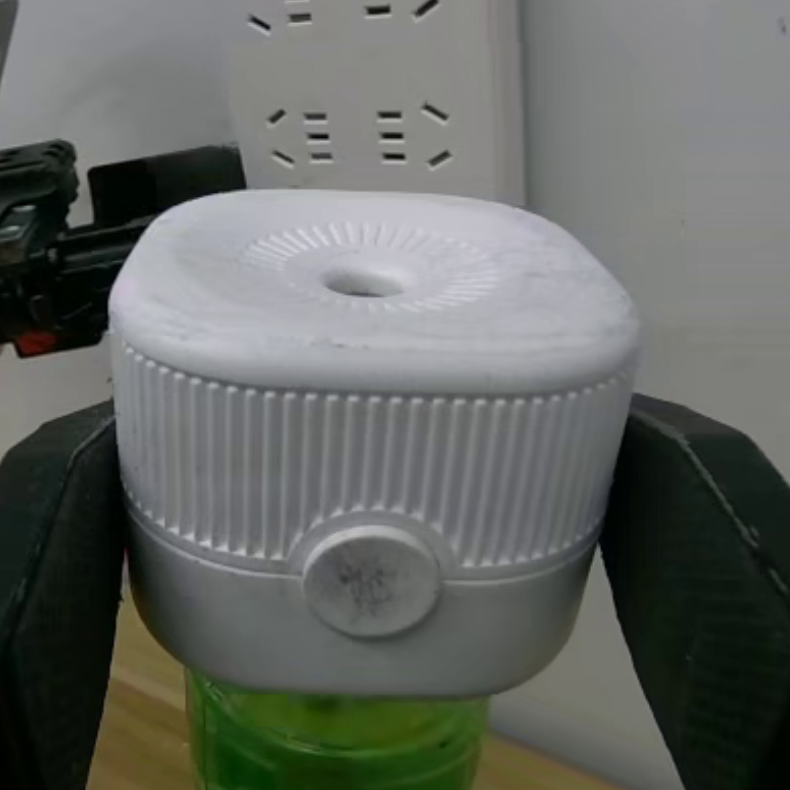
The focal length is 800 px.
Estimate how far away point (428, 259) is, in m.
0.10
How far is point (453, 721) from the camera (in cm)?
9.2
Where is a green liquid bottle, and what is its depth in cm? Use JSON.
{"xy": [336, 756], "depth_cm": 9.1}
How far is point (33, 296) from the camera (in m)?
0.22
